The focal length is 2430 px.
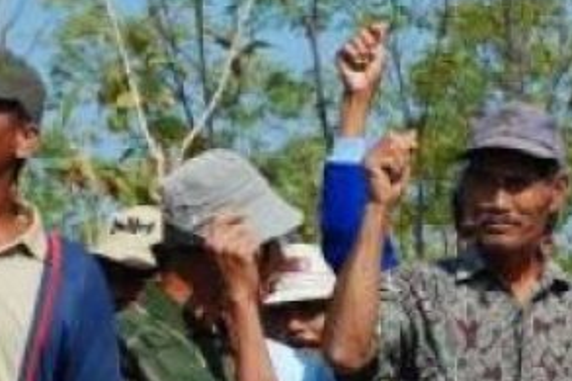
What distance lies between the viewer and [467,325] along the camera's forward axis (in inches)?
203

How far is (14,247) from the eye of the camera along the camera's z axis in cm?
463

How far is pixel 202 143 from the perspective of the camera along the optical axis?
983 inches

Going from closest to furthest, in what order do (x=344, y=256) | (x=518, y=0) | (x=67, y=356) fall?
(x=67, y=356) < (x=344, y=256) < (x=518, y=0)

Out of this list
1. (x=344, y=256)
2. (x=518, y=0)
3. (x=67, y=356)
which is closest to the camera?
(x=67, y=356)

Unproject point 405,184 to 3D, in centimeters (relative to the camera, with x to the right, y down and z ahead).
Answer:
(25, -1, 504)

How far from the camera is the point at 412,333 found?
5193 mm

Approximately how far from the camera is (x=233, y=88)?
1093 inches

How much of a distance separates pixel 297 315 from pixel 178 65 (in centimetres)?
2180

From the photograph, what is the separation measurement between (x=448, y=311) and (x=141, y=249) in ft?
4.45

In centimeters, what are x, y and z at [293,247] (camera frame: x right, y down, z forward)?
(2, 14, 612)

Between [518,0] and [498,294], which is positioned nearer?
[498,294]

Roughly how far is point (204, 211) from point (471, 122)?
0.72 metres

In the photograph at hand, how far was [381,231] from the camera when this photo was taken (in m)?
4.99

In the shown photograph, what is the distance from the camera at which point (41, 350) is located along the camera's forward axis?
455 centimetres

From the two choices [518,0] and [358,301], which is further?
[518,0]

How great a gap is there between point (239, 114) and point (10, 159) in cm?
2515

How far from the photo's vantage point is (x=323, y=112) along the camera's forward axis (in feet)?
94.8

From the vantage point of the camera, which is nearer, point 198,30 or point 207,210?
point 207,210

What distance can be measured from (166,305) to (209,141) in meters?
22.3

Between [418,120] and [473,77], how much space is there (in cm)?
83

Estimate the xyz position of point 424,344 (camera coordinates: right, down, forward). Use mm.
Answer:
(294, 328, 5165)

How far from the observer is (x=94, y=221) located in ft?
49.1
